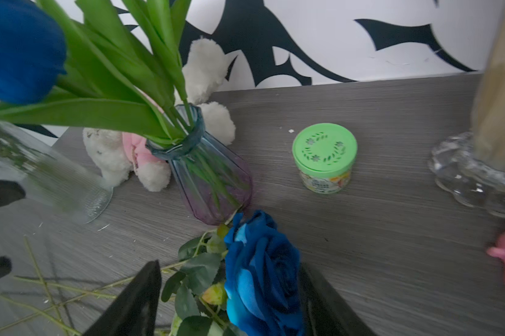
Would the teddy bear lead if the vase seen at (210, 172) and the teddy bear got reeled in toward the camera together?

no

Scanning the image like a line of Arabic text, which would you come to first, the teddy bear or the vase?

the vase

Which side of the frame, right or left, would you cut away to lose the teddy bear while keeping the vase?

left

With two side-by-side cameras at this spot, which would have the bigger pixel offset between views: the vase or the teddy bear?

the vase

